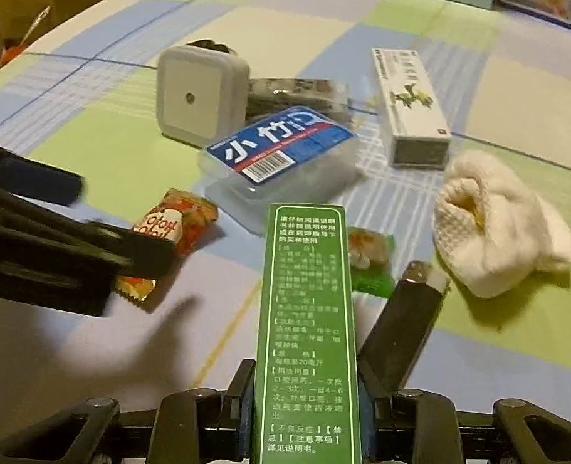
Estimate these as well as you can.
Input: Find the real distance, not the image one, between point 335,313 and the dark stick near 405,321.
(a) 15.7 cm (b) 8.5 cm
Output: b
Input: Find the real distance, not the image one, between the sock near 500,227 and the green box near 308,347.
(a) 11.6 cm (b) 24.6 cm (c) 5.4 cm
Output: a
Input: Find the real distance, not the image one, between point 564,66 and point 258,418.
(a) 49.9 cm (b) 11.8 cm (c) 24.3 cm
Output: a
